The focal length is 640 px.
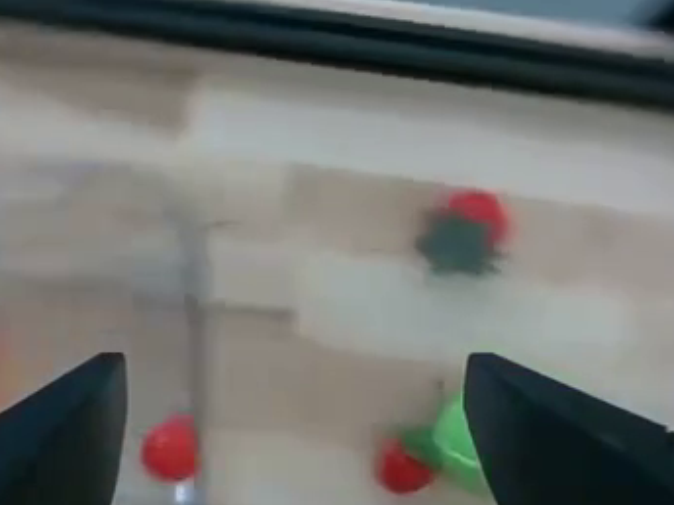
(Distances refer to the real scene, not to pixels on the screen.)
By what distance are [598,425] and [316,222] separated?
0.236 m

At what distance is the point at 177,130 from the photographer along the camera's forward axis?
0.315m

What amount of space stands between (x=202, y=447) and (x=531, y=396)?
0.730 feet

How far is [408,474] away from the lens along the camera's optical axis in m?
0.277

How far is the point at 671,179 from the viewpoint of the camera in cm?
33.1

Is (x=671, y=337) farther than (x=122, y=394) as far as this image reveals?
Yes

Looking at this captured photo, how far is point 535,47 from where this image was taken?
32.8cm

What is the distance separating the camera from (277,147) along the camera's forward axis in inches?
12.52

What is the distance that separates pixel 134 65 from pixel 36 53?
0.053m

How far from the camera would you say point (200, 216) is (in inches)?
12.09

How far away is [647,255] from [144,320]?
0.788 feet

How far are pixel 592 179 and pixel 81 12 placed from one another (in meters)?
0.267

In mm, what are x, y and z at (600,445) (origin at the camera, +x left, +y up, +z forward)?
(-30, -22, 78)

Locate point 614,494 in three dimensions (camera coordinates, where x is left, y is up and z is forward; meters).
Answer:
(-0.031, -0.028, 0.076)

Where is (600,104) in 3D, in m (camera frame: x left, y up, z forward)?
(-0.128, 0.073, 0.336)

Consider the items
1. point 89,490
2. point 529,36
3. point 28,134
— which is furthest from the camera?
point 529,36

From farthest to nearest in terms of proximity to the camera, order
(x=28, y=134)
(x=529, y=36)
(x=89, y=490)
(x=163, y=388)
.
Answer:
(x=529, y=36), (x=28, y=134), (x=163, y=388), (x=89, y=490)

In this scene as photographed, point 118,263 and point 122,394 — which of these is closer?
point 122,394

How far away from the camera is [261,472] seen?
0.284 meters

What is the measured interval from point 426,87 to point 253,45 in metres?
0.089

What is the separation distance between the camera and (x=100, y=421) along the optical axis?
85 millimetres

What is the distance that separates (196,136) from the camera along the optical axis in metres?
0.316
